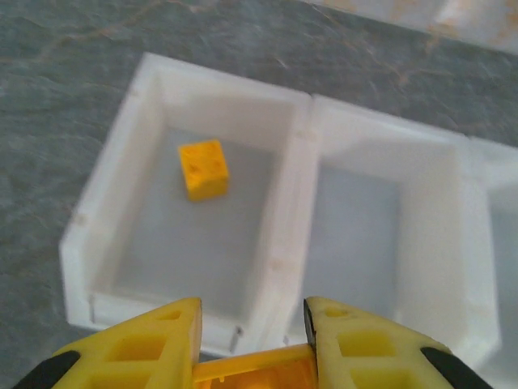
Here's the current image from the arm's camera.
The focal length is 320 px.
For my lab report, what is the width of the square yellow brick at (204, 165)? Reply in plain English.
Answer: The width of the square yellow brick at (204, 165) is 3.2 centimeters.
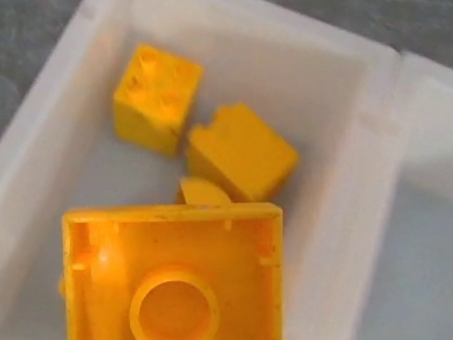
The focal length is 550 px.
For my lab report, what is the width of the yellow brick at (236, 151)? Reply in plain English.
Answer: The width of the yellow brick at (236, 151) is 4.3 centimeters.
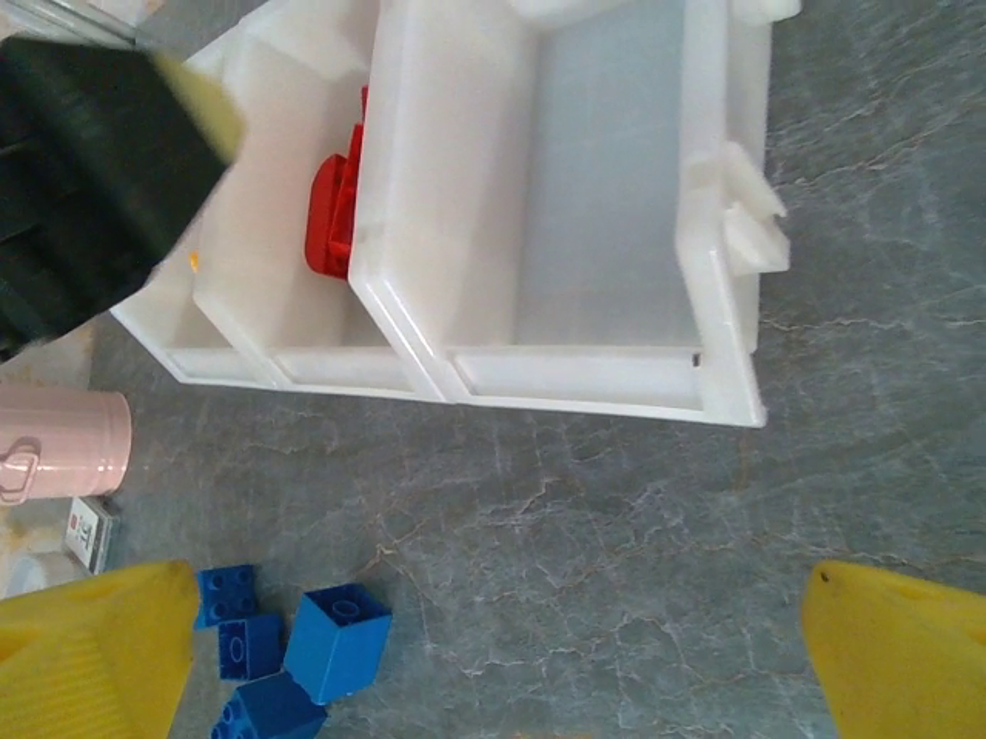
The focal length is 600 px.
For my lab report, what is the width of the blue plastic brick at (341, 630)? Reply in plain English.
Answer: The width of the blue plastic brick at (341, 630) is 4.3 centimeters.
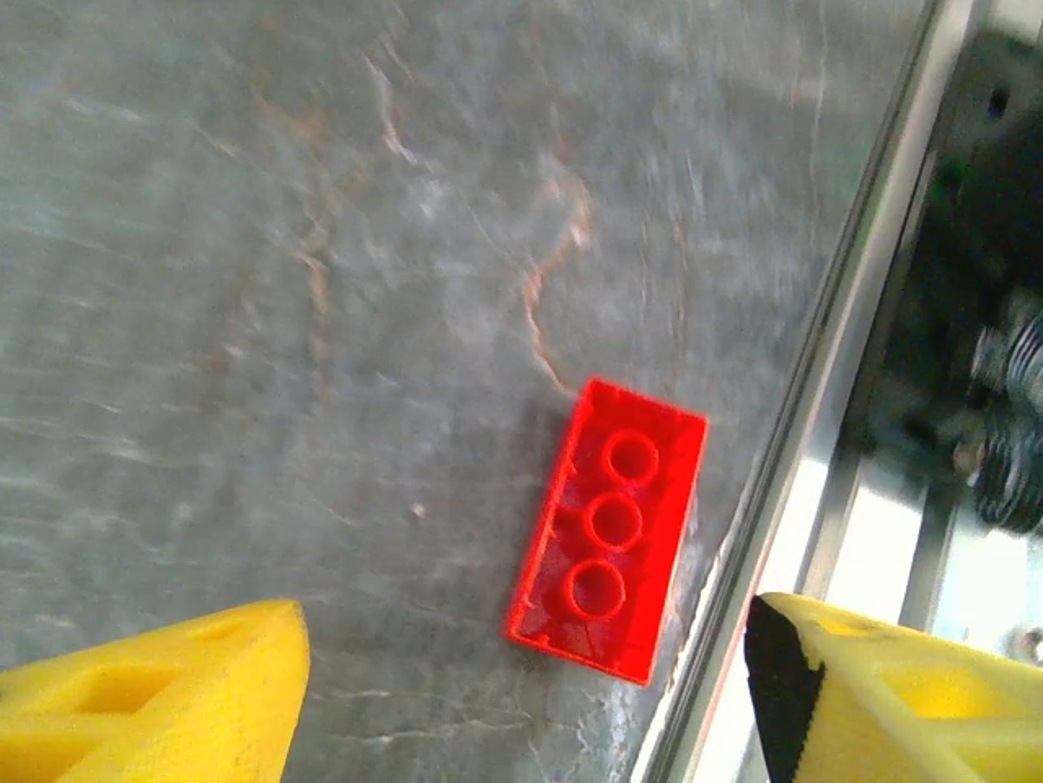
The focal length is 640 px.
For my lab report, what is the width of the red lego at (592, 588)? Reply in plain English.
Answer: The width of the red lego at (592, 588) is 3.3 centimeters.
